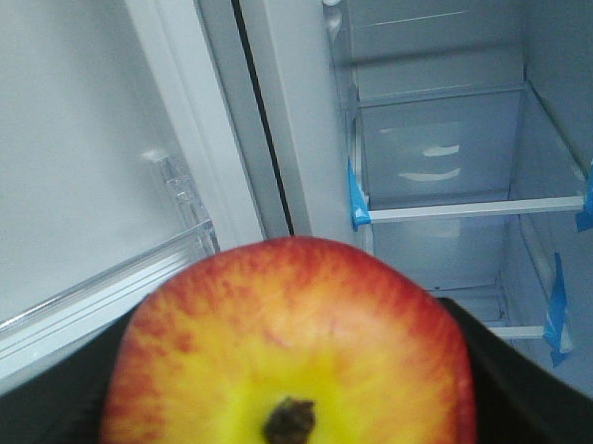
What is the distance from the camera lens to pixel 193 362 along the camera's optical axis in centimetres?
7.7

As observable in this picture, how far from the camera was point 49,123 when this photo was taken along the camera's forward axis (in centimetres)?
26.4

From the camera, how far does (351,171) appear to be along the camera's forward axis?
628 millimetres

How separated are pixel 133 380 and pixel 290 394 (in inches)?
1.01

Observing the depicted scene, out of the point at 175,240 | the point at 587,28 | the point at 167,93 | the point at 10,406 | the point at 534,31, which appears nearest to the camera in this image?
the point at 10,406

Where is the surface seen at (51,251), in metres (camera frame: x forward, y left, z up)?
(0.301, 0.148, -0.018)

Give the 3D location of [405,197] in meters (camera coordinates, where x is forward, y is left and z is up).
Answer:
(0.992, -0.221, 0.050)

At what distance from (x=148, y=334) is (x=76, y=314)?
26.0 centimetres

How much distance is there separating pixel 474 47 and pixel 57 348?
747 millimetres

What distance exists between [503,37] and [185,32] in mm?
673

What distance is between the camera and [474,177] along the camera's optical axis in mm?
939

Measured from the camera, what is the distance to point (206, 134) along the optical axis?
294mm

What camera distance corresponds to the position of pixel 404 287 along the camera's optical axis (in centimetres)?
9.1

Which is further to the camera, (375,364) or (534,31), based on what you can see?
(534,31)

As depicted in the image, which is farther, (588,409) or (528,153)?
(528,153)

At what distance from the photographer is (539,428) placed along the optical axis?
68mm

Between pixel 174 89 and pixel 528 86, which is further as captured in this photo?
pixel 528 86

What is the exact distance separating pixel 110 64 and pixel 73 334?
0.547 ft

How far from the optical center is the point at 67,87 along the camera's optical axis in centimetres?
26.0

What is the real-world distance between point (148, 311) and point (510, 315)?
1.045m

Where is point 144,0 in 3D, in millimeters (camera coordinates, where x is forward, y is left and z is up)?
(239, 75, 109)

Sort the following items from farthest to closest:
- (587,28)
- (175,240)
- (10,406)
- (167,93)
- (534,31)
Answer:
(534,31)
(587,28)
(175,240)
(167,93)
(10,406)

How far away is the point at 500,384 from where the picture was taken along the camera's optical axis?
80 millimetres
